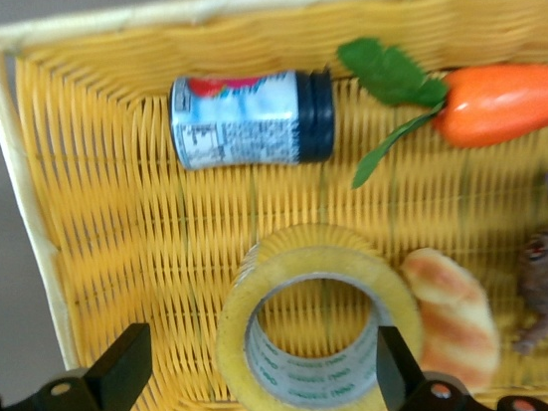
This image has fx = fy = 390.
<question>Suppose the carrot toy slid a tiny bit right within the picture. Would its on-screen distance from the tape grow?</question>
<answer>yes</answer>
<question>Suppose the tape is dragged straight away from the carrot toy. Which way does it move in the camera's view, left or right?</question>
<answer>left</answer>
